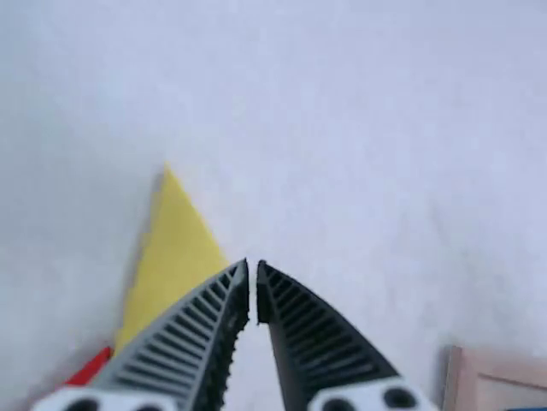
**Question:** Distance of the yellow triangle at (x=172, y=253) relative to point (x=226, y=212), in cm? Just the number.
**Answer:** 3.1

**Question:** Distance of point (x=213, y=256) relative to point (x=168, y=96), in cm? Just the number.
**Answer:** 7.9

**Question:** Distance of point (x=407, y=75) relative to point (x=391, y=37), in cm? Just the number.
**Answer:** 2.3

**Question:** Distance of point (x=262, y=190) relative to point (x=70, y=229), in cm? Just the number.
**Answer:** 8.6

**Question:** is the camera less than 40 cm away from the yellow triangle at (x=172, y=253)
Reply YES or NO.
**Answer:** YES

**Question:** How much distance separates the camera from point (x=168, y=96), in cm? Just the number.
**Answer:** 18.4

